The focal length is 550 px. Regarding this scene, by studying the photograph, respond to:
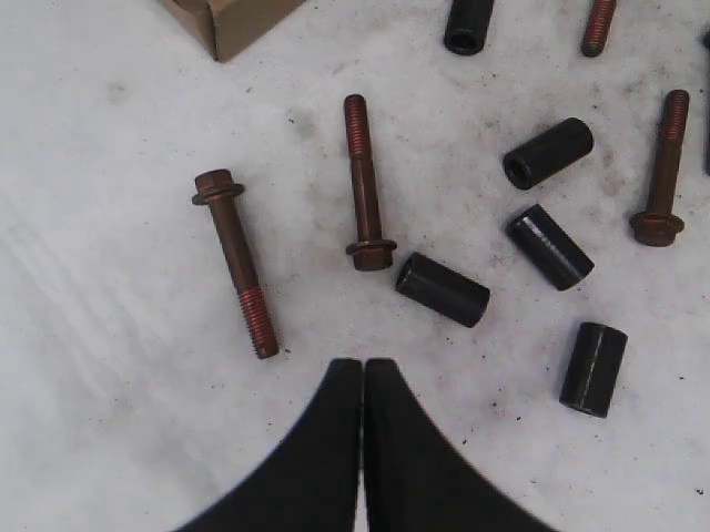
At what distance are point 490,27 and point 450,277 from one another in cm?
11.9

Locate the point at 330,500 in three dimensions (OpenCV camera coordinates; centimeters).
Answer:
(-0.3, 3.1, 6.7)

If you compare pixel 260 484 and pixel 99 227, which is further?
pixel 99 227

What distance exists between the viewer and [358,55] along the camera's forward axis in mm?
239

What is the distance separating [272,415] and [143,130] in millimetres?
124

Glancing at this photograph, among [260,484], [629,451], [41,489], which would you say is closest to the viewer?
[260,484]

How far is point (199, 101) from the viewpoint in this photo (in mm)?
227

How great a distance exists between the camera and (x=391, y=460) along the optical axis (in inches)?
3.08

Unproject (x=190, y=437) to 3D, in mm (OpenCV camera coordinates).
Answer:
(-61, 72, 204)

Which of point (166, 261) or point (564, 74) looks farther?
point (564, 74)

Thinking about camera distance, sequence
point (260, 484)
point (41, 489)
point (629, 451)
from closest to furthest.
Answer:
point (260, 484)
point (41, 489)
point (629, 451)

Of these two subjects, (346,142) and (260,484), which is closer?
(260,484)

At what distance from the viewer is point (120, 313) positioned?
209mm

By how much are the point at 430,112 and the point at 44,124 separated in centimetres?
15.7

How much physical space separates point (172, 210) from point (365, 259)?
0.08 m

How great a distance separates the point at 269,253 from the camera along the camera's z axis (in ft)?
0.72

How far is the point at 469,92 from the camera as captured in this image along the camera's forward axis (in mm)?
242

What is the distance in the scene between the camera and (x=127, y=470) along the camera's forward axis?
0.653ft

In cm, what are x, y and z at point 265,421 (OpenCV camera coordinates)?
(-3.4, 6.8, 20.8)

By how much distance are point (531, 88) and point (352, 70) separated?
0.08 meters

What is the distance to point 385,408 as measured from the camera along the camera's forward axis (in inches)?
3.65

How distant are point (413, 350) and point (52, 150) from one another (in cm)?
16.2

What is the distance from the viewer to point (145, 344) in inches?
8.18
